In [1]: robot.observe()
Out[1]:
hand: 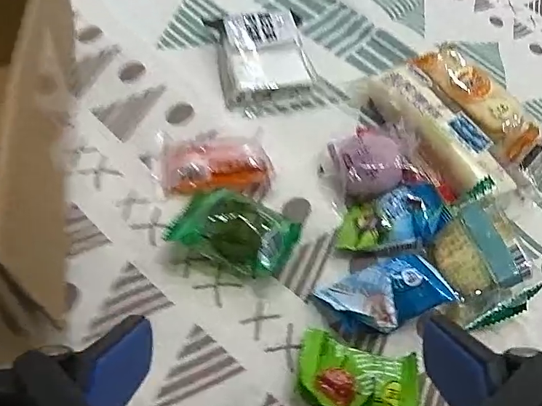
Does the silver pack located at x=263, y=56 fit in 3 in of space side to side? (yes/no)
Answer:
Yes.
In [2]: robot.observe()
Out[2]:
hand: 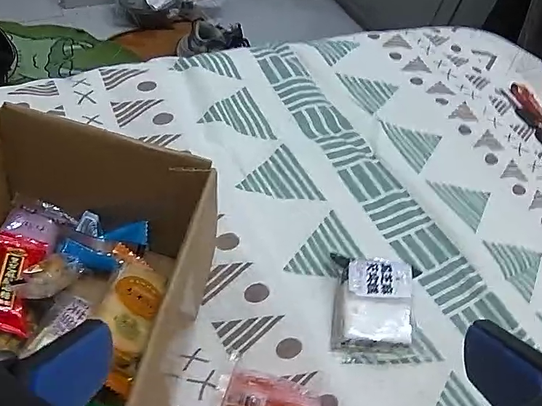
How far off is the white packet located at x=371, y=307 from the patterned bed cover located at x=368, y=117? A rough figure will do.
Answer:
9 in.
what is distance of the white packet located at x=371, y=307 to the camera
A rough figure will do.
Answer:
14 in.
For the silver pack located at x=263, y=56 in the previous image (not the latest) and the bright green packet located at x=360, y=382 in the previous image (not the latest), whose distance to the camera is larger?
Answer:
The silver pack.
